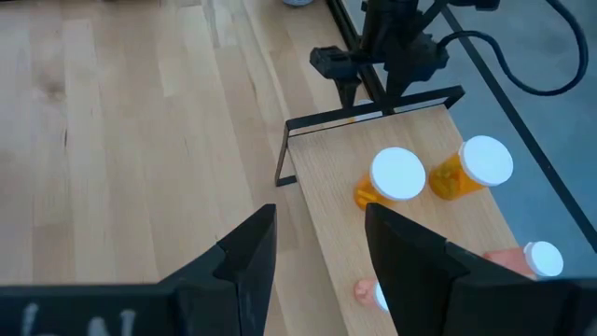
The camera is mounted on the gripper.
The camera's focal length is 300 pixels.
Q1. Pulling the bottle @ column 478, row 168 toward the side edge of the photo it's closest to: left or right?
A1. right

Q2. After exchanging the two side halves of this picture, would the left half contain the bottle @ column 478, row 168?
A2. yes

